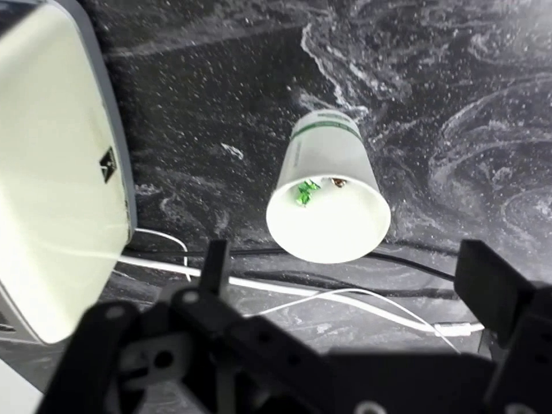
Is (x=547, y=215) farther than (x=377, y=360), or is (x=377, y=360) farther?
(x=547, y=215)

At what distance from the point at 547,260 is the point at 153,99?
452 mm

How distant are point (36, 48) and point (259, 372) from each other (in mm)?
281

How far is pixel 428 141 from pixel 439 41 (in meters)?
0.09

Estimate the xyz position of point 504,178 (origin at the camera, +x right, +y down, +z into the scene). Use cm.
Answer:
(21.5, -2.7, 40.5)

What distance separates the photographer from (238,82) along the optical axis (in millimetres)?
353

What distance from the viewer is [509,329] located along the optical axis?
0.430 feet

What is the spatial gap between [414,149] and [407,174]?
2.9 cm

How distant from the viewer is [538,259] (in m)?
0.48

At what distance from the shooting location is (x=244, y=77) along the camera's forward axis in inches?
13.77

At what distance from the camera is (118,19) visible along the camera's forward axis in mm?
324

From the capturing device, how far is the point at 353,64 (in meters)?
0.34

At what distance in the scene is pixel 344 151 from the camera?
0.32 meters

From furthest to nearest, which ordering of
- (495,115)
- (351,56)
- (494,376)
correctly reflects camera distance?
1. (495,115)
2. (351,56)
3. (494,376)

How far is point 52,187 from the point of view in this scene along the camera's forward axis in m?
0.30

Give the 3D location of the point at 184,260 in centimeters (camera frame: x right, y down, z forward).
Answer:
(-11.2, 6.6, 51.4)

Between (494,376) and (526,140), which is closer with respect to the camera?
(494,376)

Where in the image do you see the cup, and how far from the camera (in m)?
[326, 153], 0.305 m
